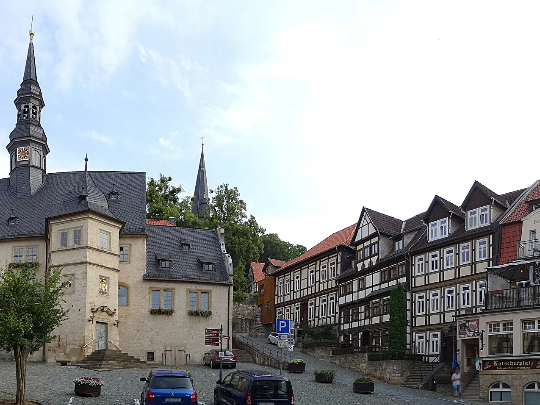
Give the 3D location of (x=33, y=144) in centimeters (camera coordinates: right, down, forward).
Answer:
(-1649, -403, 5719)

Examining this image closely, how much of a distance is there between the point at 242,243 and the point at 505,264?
3969cm

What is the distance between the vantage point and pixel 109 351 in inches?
1859

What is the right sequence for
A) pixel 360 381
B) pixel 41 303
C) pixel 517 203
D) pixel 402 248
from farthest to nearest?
pixel 402 248
pixel 517 203
pixel 360 381
pixel 41 303

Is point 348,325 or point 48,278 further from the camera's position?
point 348,325

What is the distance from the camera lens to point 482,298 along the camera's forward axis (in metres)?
43.2

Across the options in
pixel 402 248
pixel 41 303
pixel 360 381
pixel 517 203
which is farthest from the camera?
pixel 402 248

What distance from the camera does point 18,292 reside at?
29.1 m

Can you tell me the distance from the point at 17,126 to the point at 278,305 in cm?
2711

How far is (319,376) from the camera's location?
3957 centimetres

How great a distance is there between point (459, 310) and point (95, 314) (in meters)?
20.5

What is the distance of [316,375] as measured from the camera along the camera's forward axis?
130ft

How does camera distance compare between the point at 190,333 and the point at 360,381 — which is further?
the point at 190,333

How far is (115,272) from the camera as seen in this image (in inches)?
1971

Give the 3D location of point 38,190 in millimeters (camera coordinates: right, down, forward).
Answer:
(-15714, -790, 55693)

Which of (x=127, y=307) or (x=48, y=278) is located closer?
(x=48, y=278)

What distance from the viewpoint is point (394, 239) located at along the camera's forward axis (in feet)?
175

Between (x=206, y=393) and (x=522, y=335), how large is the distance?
1489cm

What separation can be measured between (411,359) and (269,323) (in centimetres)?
2903

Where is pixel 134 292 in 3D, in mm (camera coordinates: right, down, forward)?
(-8581, 5711, 52115)

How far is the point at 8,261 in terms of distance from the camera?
51.6 metres

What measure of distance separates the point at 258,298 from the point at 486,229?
35875 mm

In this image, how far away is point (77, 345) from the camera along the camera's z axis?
46.9 meters
